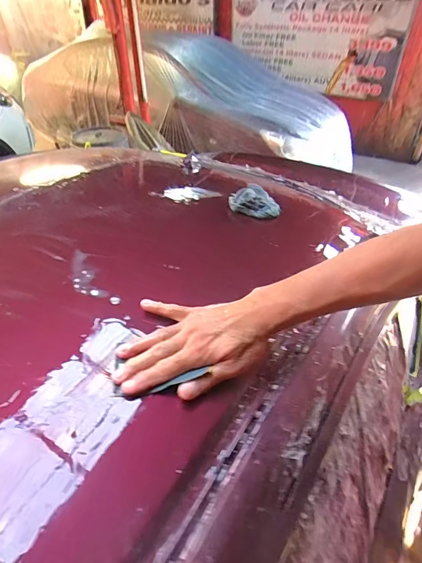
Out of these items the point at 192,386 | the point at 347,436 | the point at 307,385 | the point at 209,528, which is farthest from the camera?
the point at 347,436

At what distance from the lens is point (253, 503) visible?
34.9 cm

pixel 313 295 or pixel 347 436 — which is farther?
pixel 347 436

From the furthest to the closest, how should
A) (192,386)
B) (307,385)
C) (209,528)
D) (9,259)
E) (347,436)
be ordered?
1. (9,259)
2. (347,436)
3. (307,385)
4. (192,386)
5. (209,528)

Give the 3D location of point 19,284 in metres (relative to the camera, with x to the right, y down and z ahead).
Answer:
(-0.287, 0.005, 0.532)

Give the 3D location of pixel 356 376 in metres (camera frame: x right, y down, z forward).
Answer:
(0.226, 0.146, 0.552)

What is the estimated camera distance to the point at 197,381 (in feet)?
1.332

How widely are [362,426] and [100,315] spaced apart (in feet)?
1.443

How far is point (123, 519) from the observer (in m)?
0.325

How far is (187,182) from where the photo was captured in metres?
1.018

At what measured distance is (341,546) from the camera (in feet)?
1.594

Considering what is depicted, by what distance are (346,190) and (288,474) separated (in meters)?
1.585

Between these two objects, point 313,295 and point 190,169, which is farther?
point 190,169

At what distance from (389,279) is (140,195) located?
0.619 m

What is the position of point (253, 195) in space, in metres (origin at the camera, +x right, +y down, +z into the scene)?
(0.086, -0.175, 0.729)

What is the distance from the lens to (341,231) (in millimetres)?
1041

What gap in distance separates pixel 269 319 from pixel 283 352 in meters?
0.093

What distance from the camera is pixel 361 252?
16.23 inches

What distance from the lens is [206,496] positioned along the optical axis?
1.172 feet

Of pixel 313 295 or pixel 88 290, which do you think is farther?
pixel 88 290

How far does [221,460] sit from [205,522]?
0.203 feet

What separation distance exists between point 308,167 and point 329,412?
1.551 metres

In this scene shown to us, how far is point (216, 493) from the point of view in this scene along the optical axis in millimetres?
358
